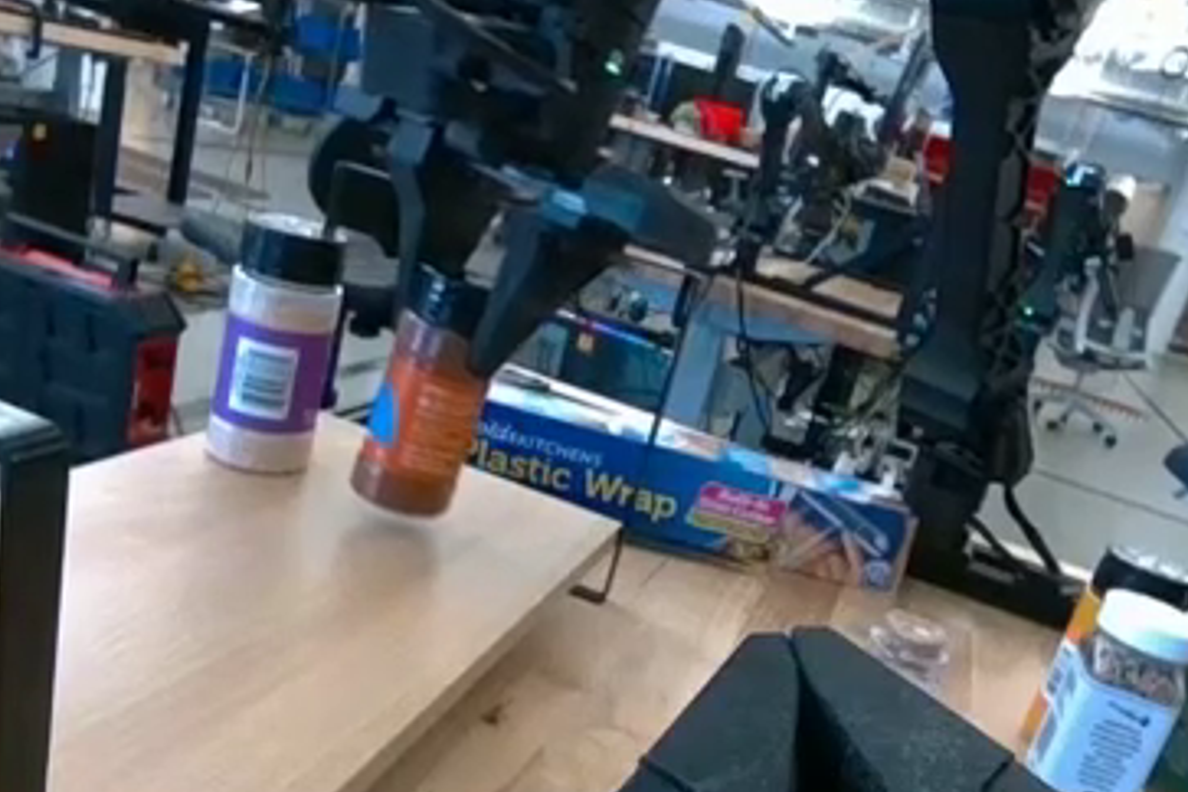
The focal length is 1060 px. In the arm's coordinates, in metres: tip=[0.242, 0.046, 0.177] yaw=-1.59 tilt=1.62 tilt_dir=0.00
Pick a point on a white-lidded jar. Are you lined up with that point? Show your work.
White-lidded jar: at (276, 328)
Going straight down, the gripper lands: below the image
Offset right in the image ~ -0.179 m
Offset up in the image ~ 0.366 m
Image right, in the arm's axes = (cos(yaw), sin(yaw)) = (cos(-1.59), sin(-1.59)) = (-0.019, -1.000)
Image up, in the arm's axes = (-sin(yaw), cos(yaw)) = (1.000, -0.019)
Move = offset right * image right + offset up * image up = -0.179 * (-0.019, -1.000) + 0.366 * (1.000, -0.019) = (0.369, 0.172) m
Target = tip + move = (0.242, 0.046) + (0.369, 0.172) = (0.611, 0.218) m
Length of the move = sqrt(0.369**2 + 0.172**2) = 0.407 m
Lined up (within 0.02 m)? 0.407 >= 0.02, so no
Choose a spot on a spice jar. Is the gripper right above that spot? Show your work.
Spice jar: at (1114, 685)
Going straight down, the gripper lands: below the image
Offset right in the image ~ 0.210 m
Offset up in the image ~ 0.313 m
Image right, in the arm's axes = (cos(yaw), sin(yaw)) = (cos(-1.59), sin(-1.59)) = (-0.019, -1.000)
Image up, in the arm's axes = (-sin(yaw), cos(yaw)) = (1.000, -0.019)
Move = offset right * image right + offset up * image up = 0.210 * (-0.019, -1.000) + 0.313 * (1.000, -0.019) = (0.309, -0.216) m
Target = tip + move = (0.242, 0.046) + (0.309, -0.216) = (0.551, -0.170) m
Length of the move = sqrt(0.309**2 + (-0.216)**2) = 0.377 m
Lined up (within 0.02 m)? 0.377 >= 0.02, so no
